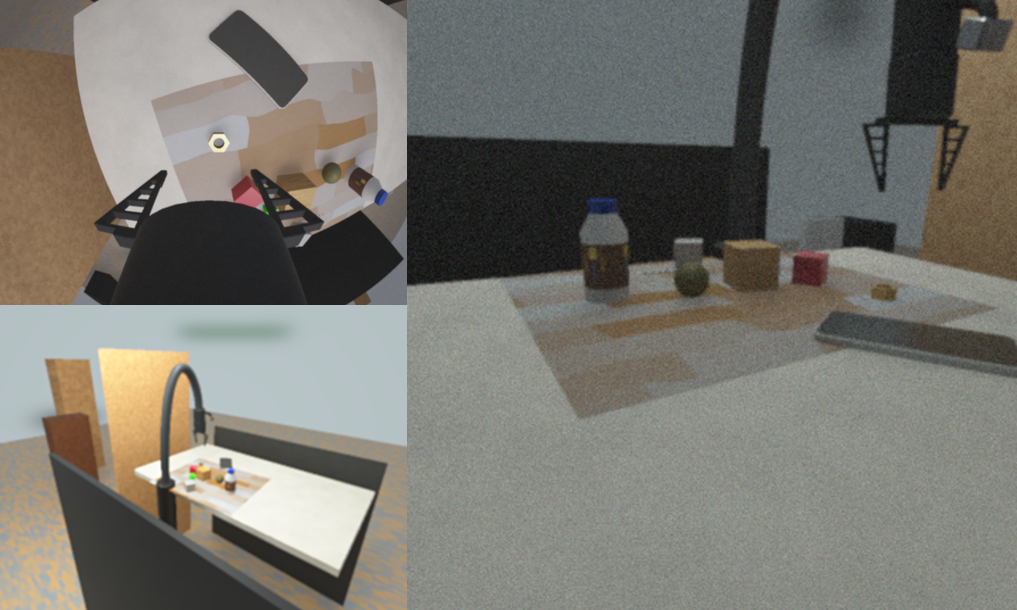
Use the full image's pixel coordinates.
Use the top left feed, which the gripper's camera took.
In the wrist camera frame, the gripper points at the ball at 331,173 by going down.
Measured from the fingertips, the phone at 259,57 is 6.9 in away.
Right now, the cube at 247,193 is 4.9 in from the gripper tips.
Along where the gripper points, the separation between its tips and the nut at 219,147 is 4.3 in.
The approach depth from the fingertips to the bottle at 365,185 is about 1.8 in.
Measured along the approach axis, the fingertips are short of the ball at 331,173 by 3.1 in.
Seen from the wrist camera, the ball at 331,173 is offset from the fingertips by 8.4 in to the right.
